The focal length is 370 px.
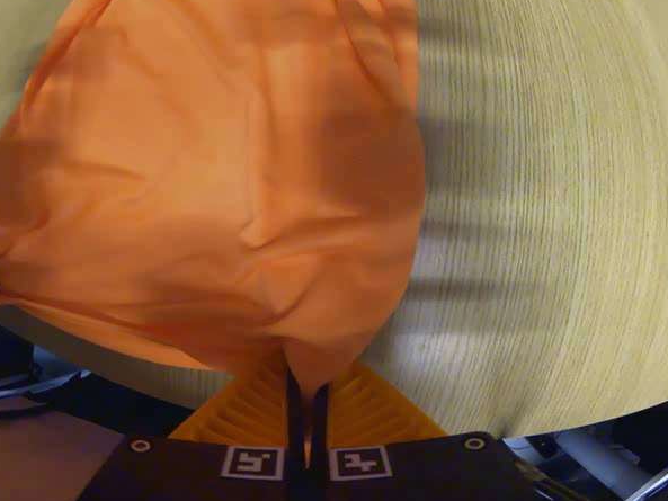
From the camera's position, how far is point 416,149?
152mm

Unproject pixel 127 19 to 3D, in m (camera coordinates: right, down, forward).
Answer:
(-0.133, -0.167, 0.161)

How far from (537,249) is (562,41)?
0.15m

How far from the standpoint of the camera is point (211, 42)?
0.16 meters

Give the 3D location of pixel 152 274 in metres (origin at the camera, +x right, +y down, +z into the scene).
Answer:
(-0.089, 0.016, 0.164)

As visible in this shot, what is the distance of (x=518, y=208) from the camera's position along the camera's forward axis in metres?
0.16

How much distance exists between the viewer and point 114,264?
16.5 cm

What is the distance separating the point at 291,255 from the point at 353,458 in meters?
0.10

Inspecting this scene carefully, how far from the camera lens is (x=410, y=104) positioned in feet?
0.51

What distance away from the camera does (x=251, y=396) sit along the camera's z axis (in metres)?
0.11

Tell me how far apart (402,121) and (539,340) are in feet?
0.47

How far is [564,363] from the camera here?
0.16 metres

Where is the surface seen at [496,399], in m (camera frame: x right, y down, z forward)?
(0.086, 0.092, 0.163)

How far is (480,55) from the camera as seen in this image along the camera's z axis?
15.8cm

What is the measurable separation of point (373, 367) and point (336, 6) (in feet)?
0.71

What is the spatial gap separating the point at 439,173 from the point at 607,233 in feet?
0.35

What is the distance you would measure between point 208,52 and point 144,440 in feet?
0.65

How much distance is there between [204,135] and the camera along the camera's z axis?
16.1 centimetres
